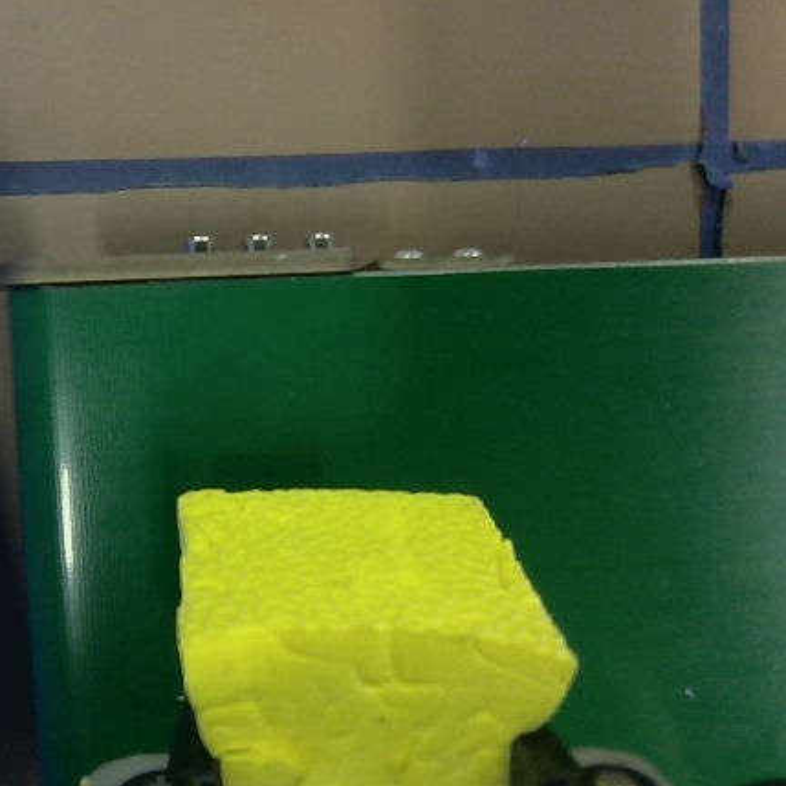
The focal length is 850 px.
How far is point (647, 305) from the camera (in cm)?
19.9
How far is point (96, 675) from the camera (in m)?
0.193
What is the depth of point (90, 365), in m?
0.187
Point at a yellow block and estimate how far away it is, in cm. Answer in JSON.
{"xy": [372, 645], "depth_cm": 12.2}
